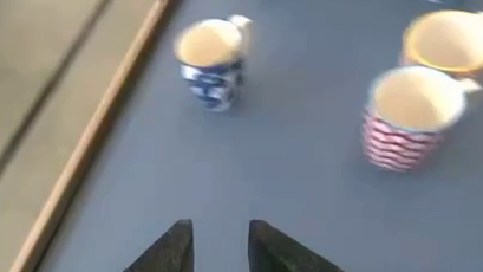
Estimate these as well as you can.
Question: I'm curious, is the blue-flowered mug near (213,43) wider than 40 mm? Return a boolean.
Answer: true

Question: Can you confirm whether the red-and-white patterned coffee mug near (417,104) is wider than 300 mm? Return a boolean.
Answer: false

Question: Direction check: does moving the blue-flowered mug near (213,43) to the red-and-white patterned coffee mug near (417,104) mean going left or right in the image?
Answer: right

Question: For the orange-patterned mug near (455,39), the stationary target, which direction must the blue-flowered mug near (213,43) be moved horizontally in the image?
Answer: right

